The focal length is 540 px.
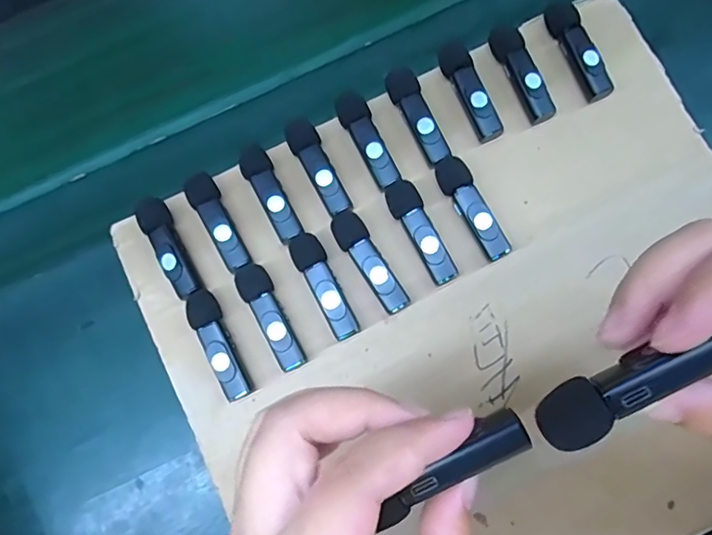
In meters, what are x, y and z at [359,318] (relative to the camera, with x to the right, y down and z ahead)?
(0.002, 0.030, 0.315)

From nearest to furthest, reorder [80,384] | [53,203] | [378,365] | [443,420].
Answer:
[443,420], [378,365], [80,384], [53,203]

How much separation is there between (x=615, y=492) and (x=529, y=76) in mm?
242

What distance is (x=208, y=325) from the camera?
0.31 m

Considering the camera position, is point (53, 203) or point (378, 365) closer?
point (378, 365)

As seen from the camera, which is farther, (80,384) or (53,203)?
(53,203)

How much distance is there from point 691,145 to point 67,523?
442mm

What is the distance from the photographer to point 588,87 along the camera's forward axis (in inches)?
12.76

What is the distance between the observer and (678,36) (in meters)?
0.36

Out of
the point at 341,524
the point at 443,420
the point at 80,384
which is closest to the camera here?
the point at 341,524

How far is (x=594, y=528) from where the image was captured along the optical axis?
0.28m

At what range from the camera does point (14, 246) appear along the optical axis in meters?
0.38

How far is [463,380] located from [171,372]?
17.0 cm

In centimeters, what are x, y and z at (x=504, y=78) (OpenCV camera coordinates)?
(9.2, -11.7, 33.2)

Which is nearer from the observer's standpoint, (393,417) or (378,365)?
(393,417)

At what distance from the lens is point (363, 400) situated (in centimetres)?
17.1

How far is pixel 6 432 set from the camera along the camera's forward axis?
34.2cm

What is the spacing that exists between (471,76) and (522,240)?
104 mm

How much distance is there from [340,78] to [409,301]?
17.5 centimetres

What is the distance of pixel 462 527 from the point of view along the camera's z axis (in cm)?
16.4

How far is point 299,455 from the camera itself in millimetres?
160

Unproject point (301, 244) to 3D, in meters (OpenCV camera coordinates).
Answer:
(-0.032, -0.013, 0.317)

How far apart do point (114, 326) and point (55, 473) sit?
9.5cm
